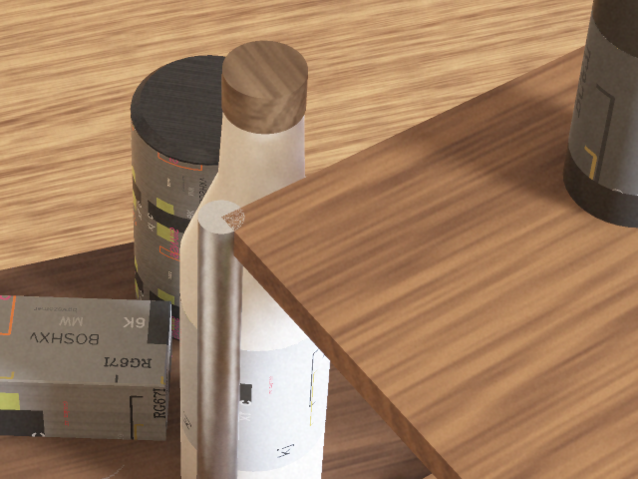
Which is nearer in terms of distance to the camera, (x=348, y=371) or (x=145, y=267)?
(x=348, y=371)

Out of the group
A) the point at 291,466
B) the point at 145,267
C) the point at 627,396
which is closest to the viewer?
the point at 627,396

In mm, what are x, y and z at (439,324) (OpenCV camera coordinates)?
(38, 27, 660)

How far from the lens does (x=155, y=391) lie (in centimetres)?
88.8

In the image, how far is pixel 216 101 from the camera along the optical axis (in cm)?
88.3

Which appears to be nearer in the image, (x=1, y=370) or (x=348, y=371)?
(x=348, y=371)

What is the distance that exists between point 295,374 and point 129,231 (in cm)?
140.0

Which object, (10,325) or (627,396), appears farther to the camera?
(10,325)

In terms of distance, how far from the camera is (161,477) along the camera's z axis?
0.90 metres

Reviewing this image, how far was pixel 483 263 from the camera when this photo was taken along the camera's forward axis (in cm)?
67.9

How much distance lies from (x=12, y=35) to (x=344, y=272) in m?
1.78

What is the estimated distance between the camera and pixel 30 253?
7.134ft

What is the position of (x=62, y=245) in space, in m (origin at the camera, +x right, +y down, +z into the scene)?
(-0.265, 0.007, 2.184)

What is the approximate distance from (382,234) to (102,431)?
0.26 m

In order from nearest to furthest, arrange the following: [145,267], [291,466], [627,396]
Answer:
[627,396], [291,466], [145,267]

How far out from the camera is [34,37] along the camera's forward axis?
7.887 feet

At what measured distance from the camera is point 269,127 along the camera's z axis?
28.98 inches

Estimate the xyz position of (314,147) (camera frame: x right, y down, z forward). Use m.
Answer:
(-0.005, -0.100, 2.301)

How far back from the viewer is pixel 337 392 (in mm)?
936

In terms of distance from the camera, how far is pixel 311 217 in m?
0.69

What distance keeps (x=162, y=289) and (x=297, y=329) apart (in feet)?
0.47

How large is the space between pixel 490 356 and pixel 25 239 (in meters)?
1.58

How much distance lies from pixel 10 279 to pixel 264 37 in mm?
1472
